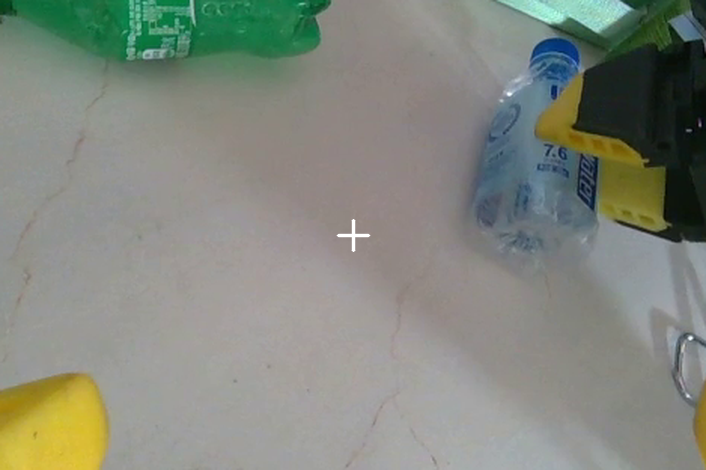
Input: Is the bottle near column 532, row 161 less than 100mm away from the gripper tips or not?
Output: no
